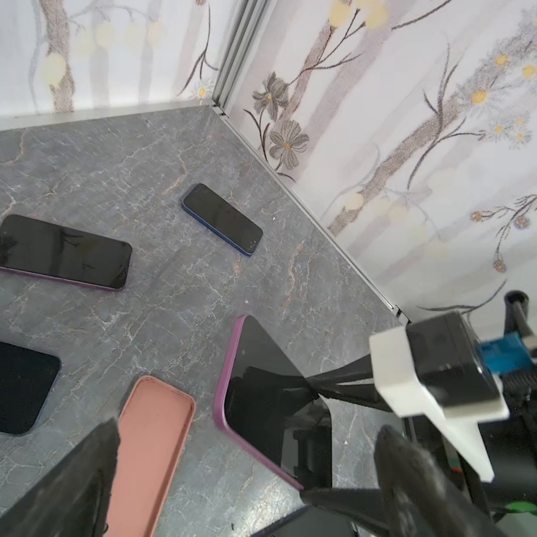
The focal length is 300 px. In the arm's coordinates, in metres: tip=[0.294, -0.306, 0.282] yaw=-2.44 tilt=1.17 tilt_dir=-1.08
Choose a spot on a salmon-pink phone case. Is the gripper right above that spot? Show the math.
Salmon-pink phone case: at (150, 445)
Going straight down, the gripper lands at: (116, 490)
Error right in the picture ~ 0.025 m
Error up in the picture ~ 0.037 m
Picture right, in the arm's axes = (cos(yaw), sin(yaw)) = (cos(-2.44), sin(-2.44)) = (-0.764, -0.645)
Picture up, in the arm's axes = (-sin(yaw), cos(yaw)) = (0.645, -0.764)
Move = error right * picture right + error up * picture up = 0.025 * (-0.764, -0.645) + 0.037 * (0.645, -0.764) = (0.005, -0.044) m
New position = tip + move = (0.294, -0.306) + (0.005, -0.044) = (0.299, -0.350) m
Length of the move = sqrt(0.005**2 + (-0.044)**2) = 0.044 m
Lined up (within 0.02 m)? 0.044 >= 0.02, so no
